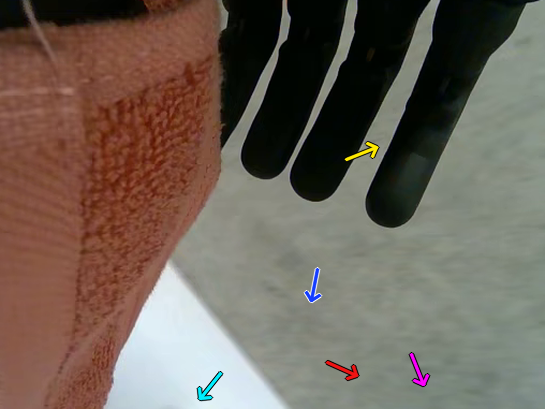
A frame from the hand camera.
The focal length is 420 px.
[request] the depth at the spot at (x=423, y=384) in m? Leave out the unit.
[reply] 0.625
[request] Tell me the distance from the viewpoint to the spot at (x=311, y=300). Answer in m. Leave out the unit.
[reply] 0.651
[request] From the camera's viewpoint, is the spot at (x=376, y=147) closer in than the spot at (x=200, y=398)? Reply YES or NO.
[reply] NO
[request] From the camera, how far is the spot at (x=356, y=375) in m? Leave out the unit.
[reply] 0.646
